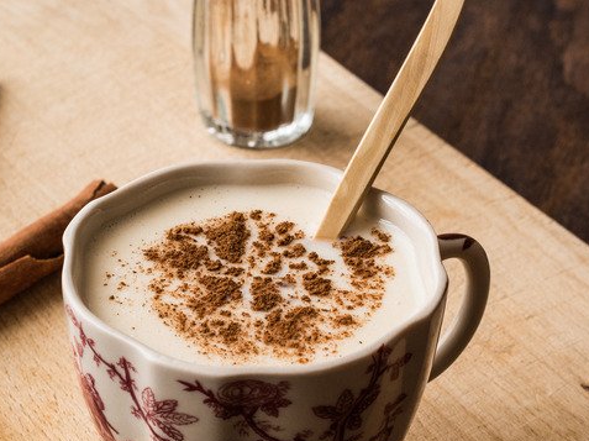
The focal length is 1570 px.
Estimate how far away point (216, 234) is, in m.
0.359
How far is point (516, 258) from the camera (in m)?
0.448
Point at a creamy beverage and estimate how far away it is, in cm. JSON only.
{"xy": [248, 276], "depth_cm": 34.7}
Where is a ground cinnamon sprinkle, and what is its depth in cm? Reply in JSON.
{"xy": [261, 289], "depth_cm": 34.2}
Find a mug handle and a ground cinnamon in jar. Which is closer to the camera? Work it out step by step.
Mug handle: at (469, 298), depth ≈ 35.8 cm
Ground cinnamon in jar: at (261, 87), depth ≈ 49.3 cm
Depths: 35.8 < 49.3
Closer to the camera: mug handle
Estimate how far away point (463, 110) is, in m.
0.595
